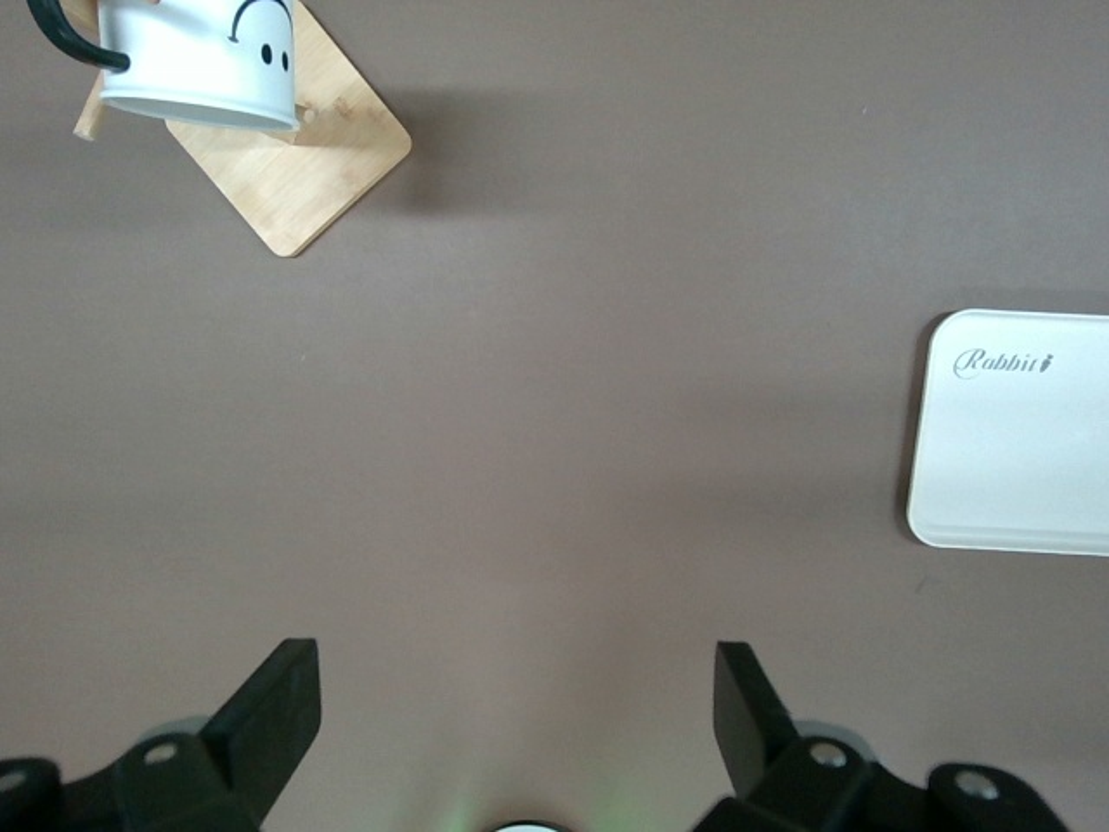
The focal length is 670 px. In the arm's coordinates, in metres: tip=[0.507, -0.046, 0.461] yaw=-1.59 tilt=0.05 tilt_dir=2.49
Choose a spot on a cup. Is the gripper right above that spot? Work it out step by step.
Cup: pixel (201, 61)
Where the gripper would land: (564, 425)
Offset right in the picture: about -0.160 m
Offset up in the picture: about 0.215 m
Picture right, in the arm's axes = (cos(yaw), sin(yaw)) = (cos(-1.59), sin(-1.59)) = (-0.019, -1.000)
Picture up, in the arm's axes = (-sin(yaw), cos(yaw)) = (1.000, -0.019)
Move = offset right * picture right + offset up * picture up = -0.160 * (-0.019, -1.000) + 0.215 * (1.000, -0.019) = (0.218, 0.156) m
New position = tip + move = (0.507, -0.046) + (0.218, 0.156) = (0.725, 0.110) m
Distance to move = sqrt(0.218^2 + 0.156^2) = 0.268 m
Lined up (within 0.02 m)? 0.268 >= 0.02, so no
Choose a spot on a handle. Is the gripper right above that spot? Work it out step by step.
Handle: pixel (87, 52)
Where the gripper would land: (564, 425)
Offset right in the picture: about -0.202 m
Offset up in the picture: about 0.213 m
Picture right, in the arm's axes = (cos(yaw), sin(yaw)) = (cos(-1.59), sin(-1.59)) = (-0.019, -1.000)
Picture up, in the arm's axes = (-sin(yaw), cos(yaw)) = (1.000, -0.019)
Move = offset right * picture right + offset up * picture up = -0.202 * (-0.019, -1.000) + 0.213 * (1.000, -0.019) = (0.217, 0.198) m
New position = tip + move = (0.507, -0.046) + (0.217, 0.198) = (0.724, 0.152) m
Distance to move = sqrt(0.217^2 + 0.198^2) = 0.294 m
Lined up (within 0.02 m)? 0.294 >= 0.02, so no
